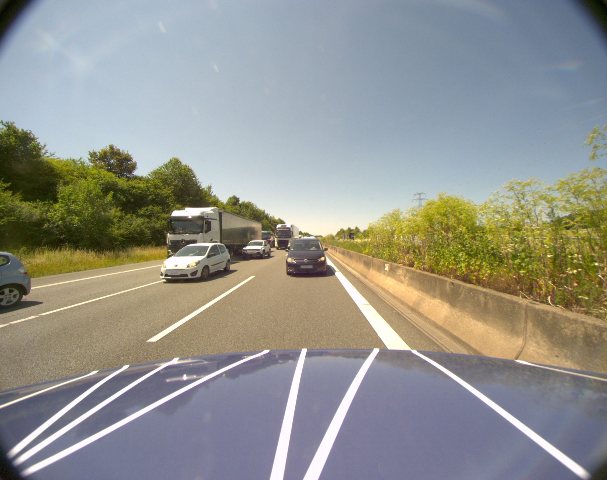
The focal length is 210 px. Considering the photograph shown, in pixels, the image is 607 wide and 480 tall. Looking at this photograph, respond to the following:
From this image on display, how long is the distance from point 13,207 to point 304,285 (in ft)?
66.9

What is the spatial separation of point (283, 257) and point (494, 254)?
16747mm

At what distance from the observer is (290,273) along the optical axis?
870cm

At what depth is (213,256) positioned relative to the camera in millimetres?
9969

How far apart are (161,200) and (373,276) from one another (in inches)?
1243

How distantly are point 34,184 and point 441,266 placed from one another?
1110 inches

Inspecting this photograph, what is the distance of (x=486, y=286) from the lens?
10.0ft

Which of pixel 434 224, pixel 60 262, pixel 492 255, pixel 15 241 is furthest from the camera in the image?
pixel 15 241

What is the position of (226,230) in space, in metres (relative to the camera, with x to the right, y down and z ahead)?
(-6.30, -0.98, 17.17)

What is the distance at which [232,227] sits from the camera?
60.5 ft

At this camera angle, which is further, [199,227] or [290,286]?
[199,227]

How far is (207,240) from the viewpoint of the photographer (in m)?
14.1

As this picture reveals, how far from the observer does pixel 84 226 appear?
16.1 m

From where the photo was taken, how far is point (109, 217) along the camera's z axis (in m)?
17.2

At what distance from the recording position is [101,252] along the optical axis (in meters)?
17.7

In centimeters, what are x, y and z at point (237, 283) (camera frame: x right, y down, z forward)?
(-266, 161, 841)

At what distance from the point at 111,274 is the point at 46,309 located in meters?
6.66

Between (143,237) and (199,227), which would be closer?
(199,227)

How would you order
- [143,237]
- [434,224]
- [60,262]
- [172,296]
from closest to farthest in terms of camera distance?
[434,224] → [172,296] → [60,262] → [143,237]

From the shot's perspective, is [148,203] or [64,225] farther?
[148,203]

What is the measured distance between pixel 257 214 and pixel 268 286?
2916 inches

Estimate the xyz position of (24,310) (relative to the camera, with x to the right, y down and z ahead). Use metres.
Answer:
(-7.32, 1.79, 5.57)

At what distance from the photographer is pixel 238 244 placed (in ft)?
64.9
